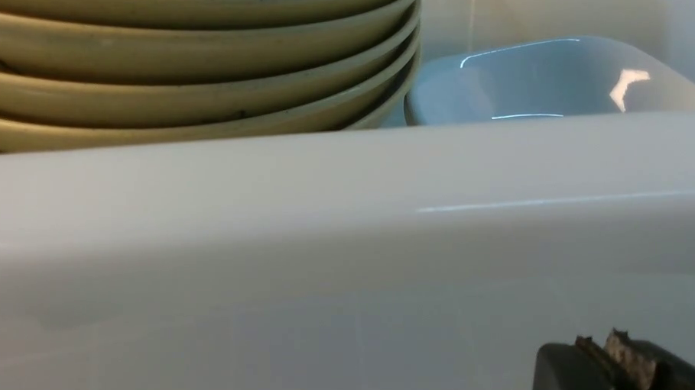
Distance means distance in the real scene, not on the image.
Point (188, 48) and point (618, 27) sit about 0.293 m from each other.
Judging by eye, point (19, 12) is 0.193 m from the camera.
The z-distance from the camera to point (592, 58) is 0.333 m.
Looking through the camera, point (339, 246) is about 0.117 m away.
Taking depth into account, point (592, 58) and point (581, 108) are 0.027 m apart.
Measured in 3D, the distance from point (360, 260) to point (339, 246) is 0.006 m.
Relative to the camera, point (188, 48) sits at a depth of 0.197 m.
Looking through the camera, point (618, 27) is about 0.404 m away.
